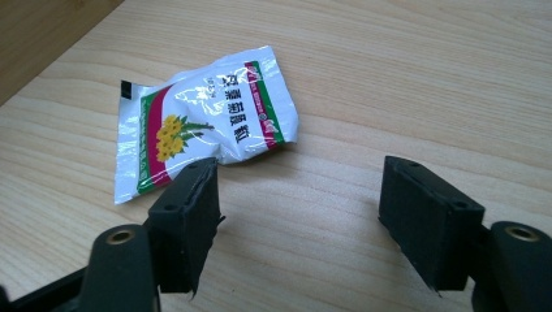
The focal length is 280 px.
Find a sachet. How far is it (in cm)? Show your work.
Location: (202, 126)
Edge pixels: (117, 143), (286, 85)
Size in pixels = sqrt((286 - 117)^2 + (143 - 85)^2) = 179 px
Physical size ≈ 8.1 cm
Depth = focal length * physical size / size in pixels = 280 * 8.1 / 179 = 12.7 cm
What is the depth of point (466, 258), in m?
0.06
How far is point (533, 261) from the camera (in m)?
0.05
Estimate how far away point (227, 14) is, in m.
0.18
